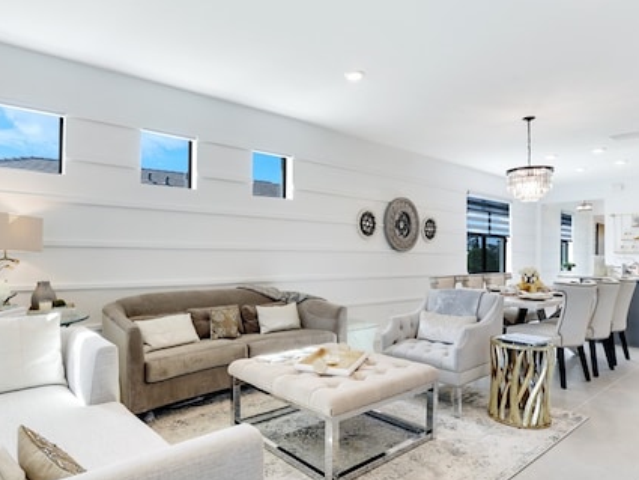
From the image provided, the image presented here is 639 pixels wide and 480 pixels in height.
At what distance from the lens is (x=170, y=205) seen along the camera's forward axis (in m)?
4.14

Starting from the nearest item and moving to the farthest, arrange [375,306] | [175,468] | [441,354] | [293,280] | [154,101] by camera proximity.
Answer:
[175,468] → [441,354] → [154,101] → [293,280] → [375,306]

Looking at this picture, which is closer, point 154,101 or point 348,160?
point 154,101

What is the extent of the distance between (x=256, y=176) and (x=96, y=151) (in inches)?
70.0

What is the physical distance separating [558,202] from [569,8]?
7707 mm

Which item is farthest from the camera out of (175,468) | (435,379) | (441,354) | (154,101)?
(154,101)

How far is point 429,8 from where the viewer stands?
2906mm

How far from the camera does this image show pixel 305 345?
4006mm

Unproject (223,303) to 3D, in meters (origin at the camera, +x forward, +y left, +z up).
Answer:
(4.16, 0.96, -0.63)

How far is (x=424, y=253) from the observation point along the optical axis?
282 inches

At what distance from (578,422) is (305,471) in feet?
6.92

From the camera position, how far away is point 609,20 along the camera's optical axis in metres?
3.10

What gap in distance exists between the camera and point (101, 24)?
117 inches

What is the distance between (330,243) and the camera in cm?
568

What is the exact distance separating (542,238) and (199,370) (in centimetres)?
900

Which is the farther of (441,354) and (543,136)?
(543,136)

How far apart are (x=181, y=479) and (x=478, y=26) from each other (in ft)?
10.8

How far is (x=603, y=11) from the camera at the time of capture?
2.99 m

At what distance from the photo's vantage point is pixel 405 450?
258 centimetres

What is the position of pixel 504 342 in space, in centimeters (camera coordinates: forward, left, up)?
(318, -131, -74)

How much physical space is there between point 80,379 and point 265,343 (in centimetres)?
169

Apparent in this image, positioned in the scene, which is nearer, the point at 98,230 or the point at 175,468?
the point at 175,468

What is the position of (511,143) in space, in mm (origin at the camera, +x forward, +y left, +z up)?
(6351, -2665, 1335)
